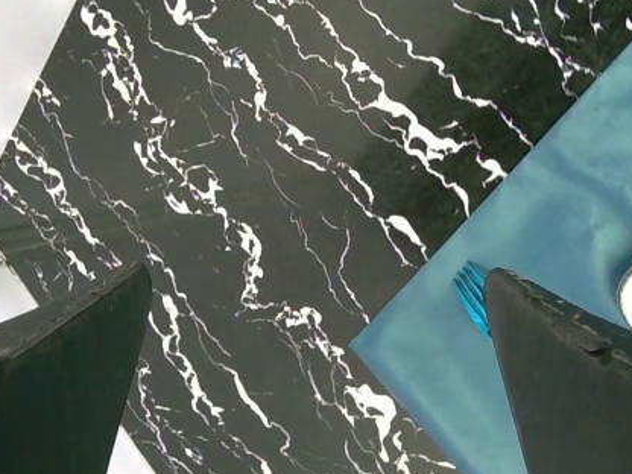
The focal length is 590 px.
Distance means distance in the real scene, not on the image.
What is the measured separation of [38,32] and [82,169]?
0.12m

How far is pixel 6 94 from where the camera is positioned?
0.53 metres

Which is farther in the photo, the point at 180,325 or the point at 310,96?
the point at 180,325

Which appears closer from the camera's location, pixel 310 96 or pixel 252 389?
pixel 310 96

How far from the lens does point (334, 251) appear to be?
416 mm

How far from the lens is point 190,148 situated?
0.46 m

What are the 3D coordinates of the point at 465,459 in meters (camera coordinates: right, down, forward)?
(0.099, 0.146, 0.395)

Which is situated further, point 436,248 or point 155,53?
point 155,53

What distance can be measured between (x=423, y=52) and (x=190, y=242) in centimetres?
23.9

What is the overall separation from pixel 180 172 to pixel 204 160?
28 millimetres

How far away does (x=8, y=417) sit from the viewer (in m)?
0.09

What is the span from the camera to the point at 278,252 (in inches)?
17.32

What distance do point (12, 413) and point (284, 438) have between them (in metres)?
0.40

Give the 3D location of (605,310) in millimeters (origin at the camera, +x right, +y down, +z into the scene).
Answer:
(162, 41, 330)

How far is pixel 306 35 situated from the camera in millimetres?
397

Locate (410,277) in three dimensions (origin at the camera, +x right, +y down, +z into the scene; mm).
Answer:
(62, 26, 390)

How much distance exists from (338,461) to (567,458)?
1.206ft

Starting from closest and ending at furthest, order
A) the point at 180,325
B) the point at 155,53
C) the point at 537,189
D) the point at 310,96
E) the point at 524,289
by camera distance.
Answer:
the point at 524,289
the point at 537,189
the point at 310,96
the point at 155,53
the point at 180,325

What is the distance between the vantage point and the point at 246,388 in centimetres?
47.9

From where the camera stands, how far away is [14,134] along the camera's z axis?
1.873ft

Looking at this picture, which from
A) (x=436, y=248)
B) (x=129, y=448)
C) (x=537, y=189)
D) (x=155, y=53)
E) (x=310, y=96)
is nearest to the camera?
(x=537, y=189)

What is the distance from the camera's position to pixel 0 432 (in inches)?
3.36

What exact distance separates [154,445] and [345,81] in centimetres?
37.3
